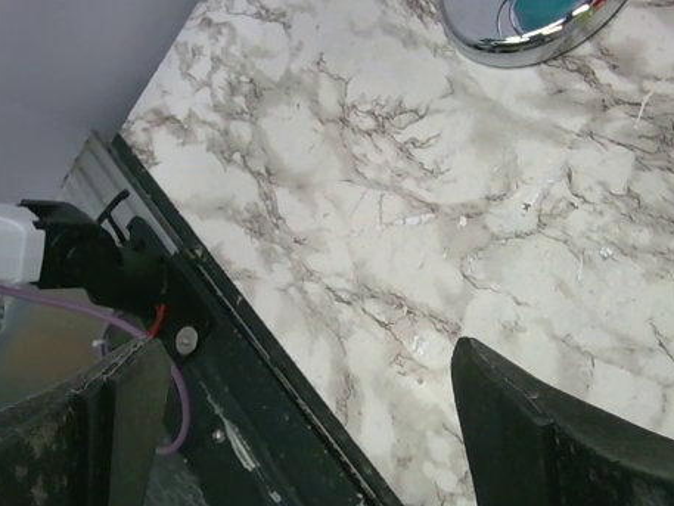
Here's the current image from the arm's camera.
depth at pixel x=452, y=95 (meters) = 0.459
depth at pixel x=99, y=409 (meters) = 0.103
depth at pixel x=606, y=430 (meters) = 0.083
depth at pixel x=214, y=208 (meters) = 0.596
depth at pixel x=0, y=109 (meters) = 0.702
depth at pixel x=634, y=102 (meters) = 0.374
